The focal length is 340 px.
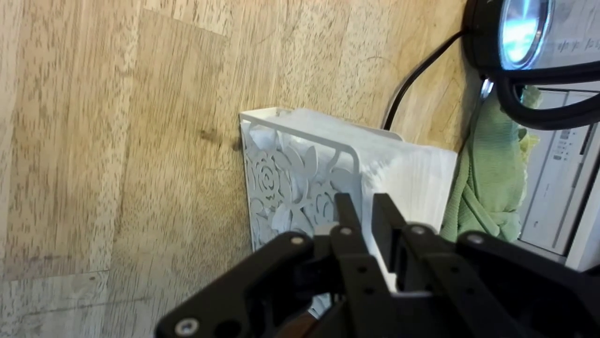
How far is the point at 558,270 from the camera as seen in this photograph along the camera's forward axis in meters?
0.103

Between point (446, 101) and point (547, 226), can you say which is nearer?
point (446, 101)

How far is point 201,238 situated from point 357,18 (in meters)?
0.266

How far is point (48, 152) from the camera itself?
225mm

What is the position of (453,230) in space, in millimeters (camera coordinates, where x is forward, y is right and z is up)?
(529, 232, -90)

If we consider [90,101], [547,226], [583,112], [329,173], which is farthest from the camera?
[547,226]

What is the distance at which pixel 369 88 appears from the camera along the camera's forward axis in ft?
1.271

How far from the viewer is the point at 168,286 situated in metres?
0.302

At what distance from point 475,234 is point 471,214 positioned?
0.452 metres

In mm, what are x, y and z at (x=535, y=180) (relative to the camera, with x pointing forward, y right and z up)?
(1421, 960, -35)

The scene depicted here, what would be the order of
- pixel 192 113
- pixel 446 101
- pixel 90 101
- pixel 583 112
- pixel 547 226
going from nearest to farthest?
1. pixel 90 101
2. pixel 192 113
3. pixel 583 112
4. pixel 446 101
5. pixel 547 226

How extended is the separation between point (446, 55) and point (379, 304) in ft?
1.503

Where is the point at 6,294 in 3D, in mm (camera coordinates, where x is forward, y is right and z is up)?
(233, -200, -83)

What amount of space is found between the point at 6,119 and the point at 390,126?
348 mm

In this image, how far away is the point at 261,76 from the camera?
303 mm

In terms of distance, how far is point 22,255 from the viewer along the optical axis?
0.232 metres

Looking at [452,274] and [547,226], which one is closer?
[452,274]

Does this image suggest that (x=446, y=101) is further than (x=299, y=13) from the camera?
Yes

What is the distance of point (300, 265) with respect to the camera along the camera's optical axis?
0.375 ft

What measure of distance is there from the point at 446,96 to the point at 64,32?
44.5cm

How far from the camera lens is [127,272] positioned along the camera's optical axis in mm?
277

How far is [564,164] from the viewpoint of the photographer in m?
1.348

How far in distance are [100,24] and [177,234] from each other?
0.167 meters
